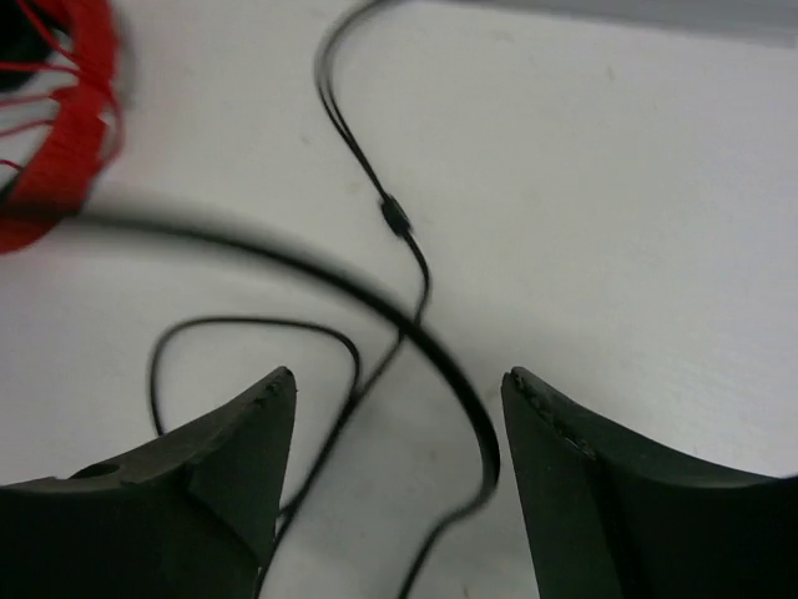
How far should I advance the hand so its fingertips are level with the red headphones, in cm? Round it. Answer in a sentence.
Looking down the gripper's axis, the fingertips are behind the red headphones by 15 cm.

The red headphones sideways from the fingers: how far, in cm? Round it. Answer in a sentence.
The lateral shift required before the jaws line up with the red headphones is 19 cm to the left.

